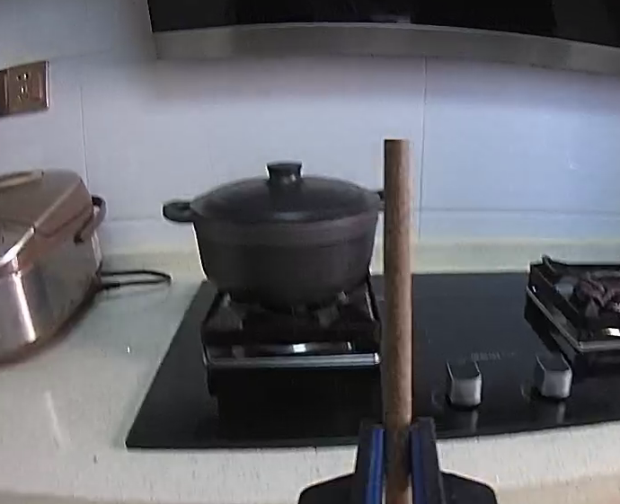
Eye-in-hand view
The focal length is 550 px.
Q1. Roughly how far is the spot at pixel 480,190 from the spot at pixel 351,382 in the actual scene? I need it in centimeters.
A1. roughly 50.7 cm

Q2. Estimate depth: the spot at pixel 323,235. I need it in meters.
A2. That's 0.601 m.

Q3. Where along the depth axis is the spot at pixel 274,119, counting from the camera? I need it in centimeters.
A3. Roughly 92.3 cm from the viewpoint.

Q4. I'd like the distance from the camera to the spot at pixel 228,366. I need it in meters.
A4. Roughly 0.635 m from the viewpoint.

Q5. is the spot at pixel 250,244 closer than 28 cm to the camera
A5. no

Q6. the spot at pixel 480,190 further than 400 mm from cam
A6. yes

